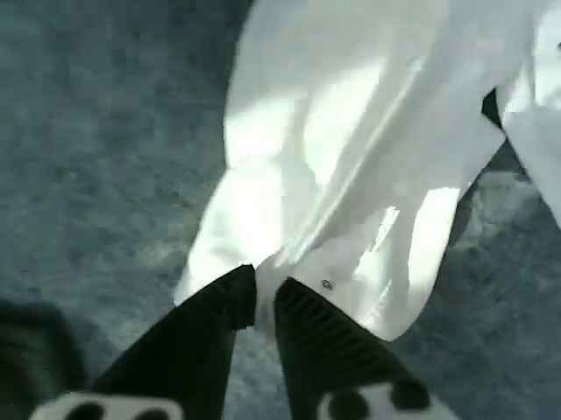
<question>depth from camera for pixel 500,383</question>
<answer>22.5 cm.</answer>
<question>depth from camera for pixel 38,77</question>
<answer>18.4 cm.</answer>
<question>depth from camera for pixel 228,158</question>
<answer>18.9 cm.</answer>
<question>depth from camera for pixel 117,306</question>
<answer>22.4 cm.</answer>
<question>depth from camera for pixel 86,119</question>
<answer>19.0 cm.</answer>
